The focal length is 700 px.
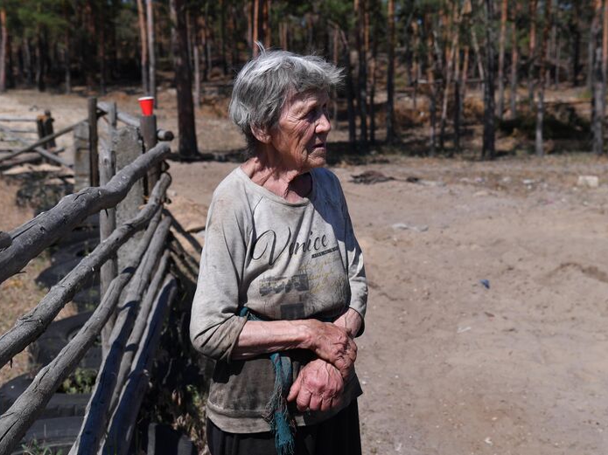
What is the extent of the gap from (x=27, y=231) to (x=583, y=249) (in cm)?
727

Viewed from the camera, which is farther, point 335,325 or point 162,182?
point 162,182

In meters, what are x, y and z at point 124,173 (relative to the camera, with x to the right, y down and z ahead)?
(-0.98, -0.30, 3.78)

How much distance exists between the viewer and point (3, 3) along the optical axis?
33722 mm

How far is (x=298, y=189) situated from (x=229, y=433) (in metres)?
0.78

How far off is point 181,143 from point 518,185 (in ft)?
29.5

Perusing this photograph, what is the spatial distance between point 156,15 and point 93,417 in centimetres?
4250

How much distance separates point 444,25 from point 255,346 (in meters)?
25.8

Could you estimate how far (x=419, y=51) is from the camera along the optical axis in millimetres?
27587

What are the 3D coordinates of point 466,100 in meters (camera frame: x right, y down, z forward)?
(8.52, -6.64, 36.45)

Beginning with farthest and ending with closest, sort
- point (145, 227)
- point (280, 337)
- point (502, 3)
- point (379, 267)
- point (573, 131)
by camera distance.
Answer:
point (573, 131) → point (502, 3) → point (379, 267) → point (145, 227) → point (280, 337)

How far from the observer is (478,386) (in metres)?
4.87

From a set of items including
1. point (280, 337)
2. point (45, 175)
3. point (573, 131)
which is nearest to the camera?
point (280, 337)

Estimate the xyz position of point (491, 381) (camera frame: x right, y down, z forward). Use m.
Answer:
(1.33, 1.09, 4.95)

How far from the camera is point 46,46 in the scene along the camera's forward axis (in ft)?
136

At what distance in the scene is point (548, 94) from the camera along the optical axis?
3953 centimetres

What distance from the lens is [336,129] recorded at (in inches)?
1246

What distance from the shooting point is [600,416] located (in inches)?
175

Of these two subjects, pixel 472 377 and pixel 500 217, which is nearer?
pixel 472 377

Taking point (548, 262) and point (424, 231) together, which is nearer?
point (548, 262)

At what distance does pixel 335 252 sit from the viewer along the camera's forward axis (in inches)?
87.5

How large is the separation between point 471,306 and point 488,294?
1.31 ft

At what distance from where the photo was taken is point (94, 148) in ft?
22.3
